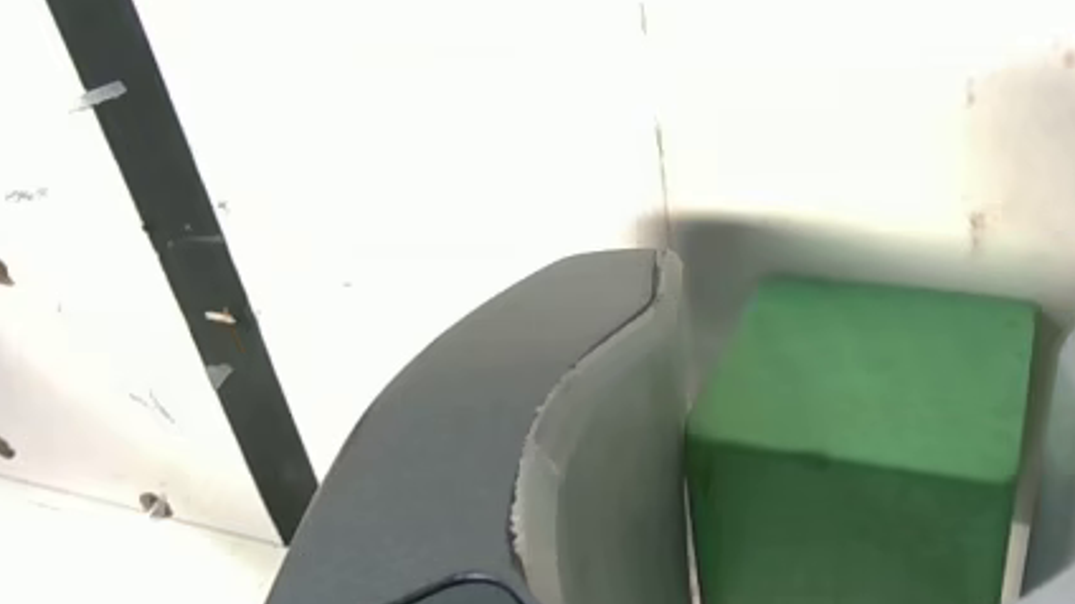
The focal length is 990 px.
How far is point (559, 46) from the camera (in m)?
0.143
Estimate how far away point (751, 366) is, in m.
0.129
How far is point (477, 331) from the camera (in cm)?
10.2
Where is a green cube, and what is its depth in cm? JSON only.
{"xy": [860, 414], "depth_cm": 12.0}
